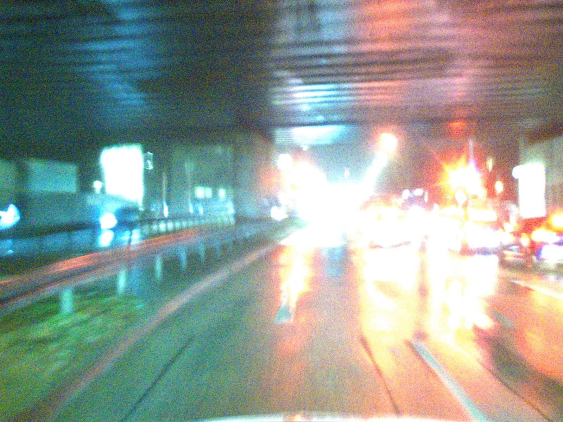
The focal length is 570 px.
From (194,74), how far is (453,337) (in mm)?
11185

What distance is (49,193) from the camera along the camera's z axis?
4778cm

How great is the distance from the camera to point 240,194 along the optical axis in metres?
27.9

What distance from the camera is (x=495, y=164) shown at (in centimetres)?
5514

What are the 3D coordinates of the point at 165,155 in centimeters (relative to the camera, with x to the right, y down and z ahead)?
(-1580, -720, 7812)

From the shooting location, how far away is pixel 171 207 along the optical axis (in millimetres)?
78550

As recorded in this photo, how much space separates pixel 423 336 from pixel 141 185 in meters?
74.5

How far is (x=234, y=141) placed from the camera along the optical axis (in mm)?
28032

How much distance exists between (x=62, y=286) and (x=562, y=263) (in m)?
12.7

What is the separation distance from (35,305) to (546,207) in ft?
94.2

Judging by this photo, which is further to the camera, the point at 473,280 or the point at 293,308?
the point at 473,280

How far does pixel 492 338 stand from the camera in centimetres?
711

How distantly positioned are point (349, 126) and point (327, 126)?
1106 mm

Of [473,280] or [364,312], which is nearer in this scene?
[364,312]

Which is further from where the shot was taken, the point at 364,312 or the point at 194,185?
the point at 194,185

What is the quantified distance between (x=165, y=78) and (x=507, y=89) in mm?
10601

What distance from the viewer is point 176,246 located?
35.0 ft

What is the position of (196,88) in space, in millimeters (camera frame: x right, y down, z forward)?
(-2623, -3596, 17543)

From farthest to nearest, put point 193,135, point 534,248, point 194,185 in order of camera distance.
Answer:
1. point 194,185
2. point 193,135
3. point 534,248

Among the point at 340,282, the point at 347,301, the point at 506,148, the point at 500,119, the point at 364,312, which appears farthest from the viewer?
the point at 506,148

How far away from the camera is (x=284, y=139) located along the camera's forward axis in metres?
32.3

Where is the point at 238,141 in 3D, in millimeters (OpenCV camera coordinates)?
(-2106, -3255, 27805)

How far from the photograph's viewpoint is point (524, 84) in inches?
652
